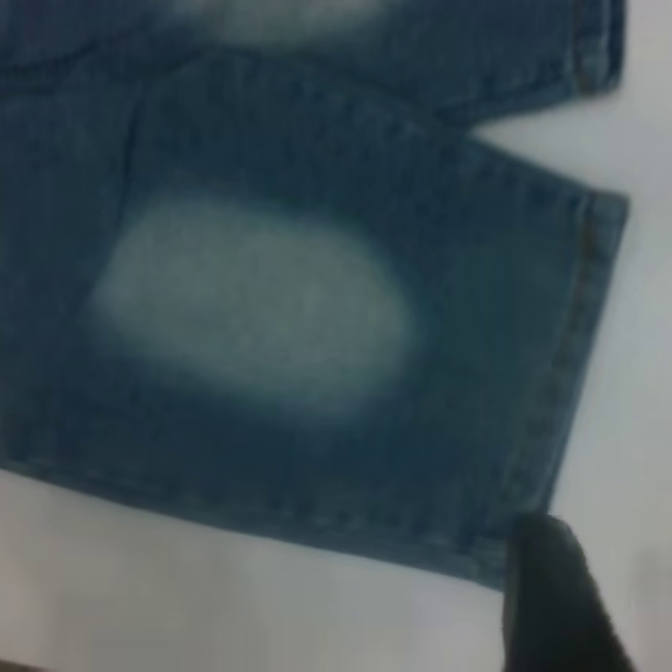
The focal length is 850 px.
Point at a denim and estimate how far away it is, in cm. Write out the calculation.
Position in the image: (232, 292)
Opposite edges: (270, 28), (270, 535)
Size in pixels = 535 − 28 = 507 px
Actual size ≈ 26.5 cm
Depth = focal length × actual size / size in pixels = 850 × 26.5 / 507 = 44.4 cm
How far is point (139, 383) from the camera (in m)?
0.423
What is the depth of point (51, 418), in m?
0.434
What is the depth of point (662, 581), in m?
0.352
